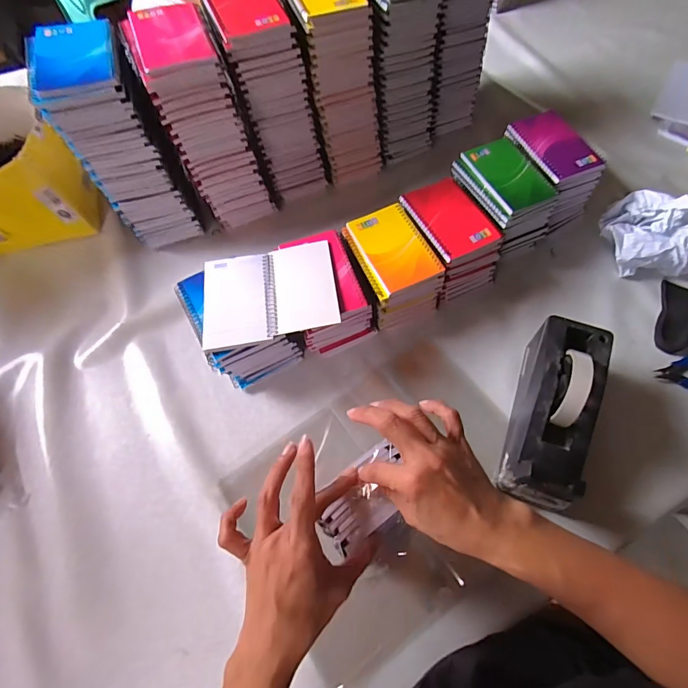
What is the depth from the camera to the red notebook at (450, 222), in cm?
55.1
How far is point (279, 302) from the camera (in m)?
0.496
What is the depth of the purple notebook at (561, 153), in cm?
58.6
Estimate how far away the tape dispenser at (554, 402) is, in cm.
46.0
